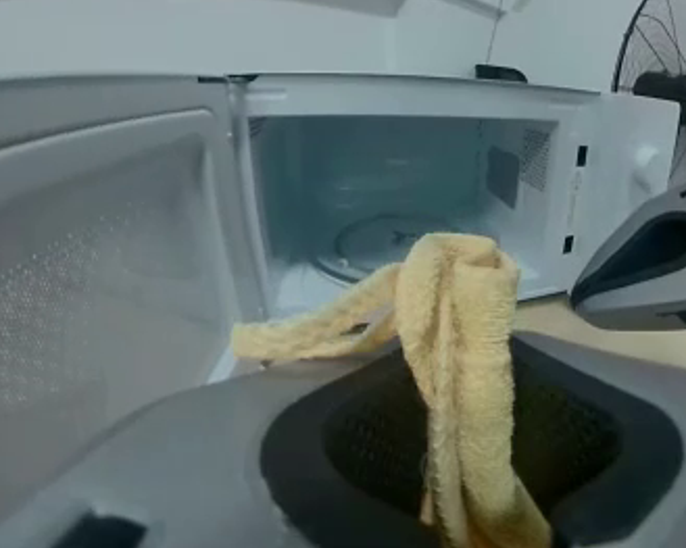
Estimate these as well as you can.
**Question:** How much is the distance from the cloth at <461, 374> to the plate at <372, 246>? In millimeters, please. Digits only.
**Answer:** 324

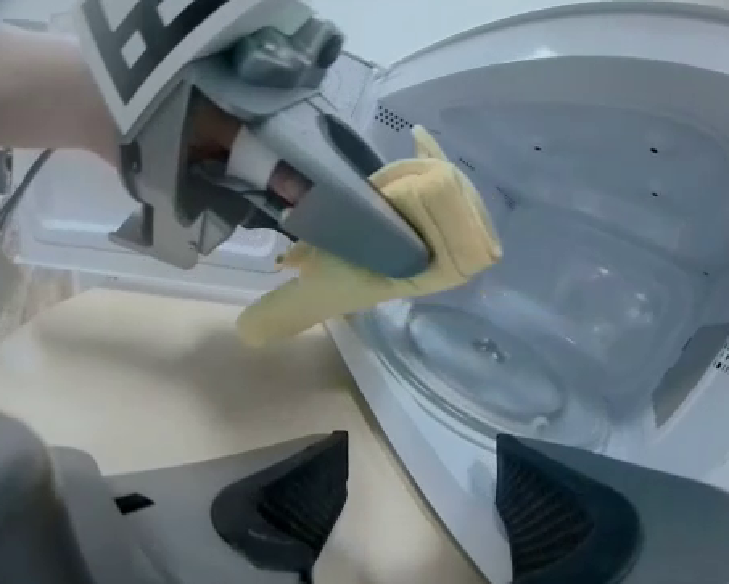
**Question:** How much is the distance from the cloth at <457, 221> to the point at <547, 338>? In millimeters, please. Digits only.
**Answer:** 260

